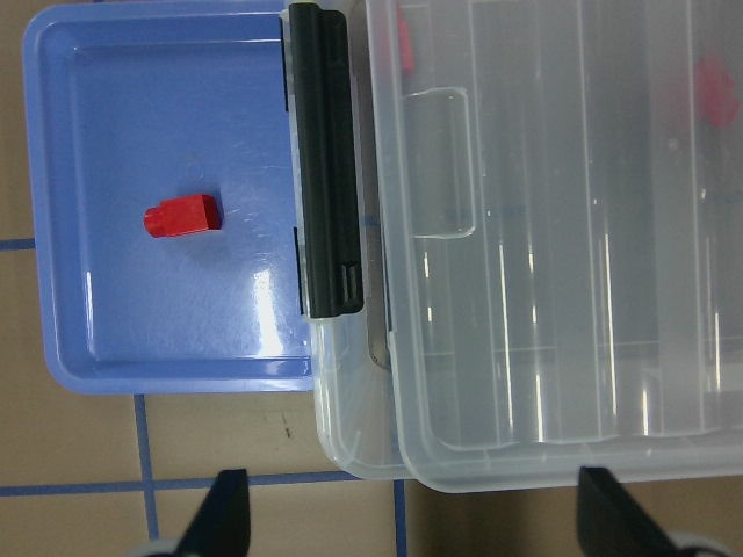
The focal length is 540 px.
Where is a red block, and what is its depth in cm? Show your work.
Location: (192, 214)
Edges: (145, 221), (217, 210)
Apparent size = sqrt((217 - 145)**2 + (221 - 210)**2) = 73 px
Physical size ~ 6.1 cm
Distance from the camera = focal length * physical size / apparent size = 540 * 6.1 / 73 = 45.1 cm
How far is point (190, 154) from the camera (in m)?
0.480
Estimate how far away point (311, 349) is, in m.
0.324
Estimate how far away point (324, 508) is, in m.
0.510
